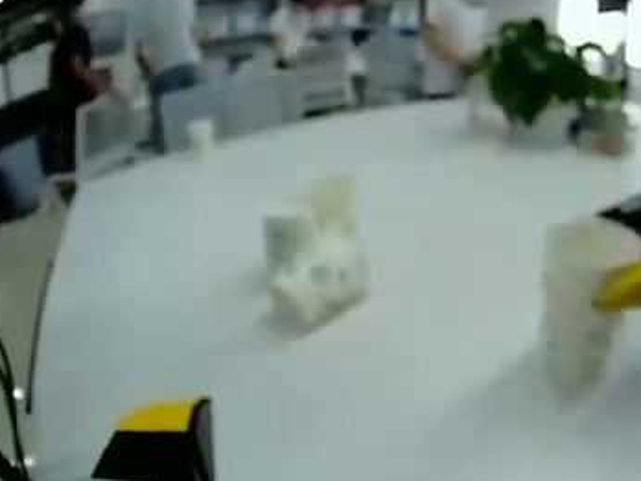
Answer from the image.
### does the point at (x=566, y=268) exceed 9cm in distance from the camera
yes

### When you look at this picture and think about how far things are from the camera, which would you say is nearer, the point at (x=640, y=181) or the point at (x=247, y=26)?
the point at (x=640, y=181)

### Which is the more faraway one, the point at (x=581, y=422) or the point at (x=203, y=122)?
the point at (x=203, y=122)

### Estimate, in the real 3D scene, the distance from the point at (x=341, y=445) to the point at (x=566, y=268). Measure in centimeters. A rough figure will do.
20cm

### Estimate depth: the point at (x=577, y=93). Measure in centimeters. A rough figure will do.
72cm

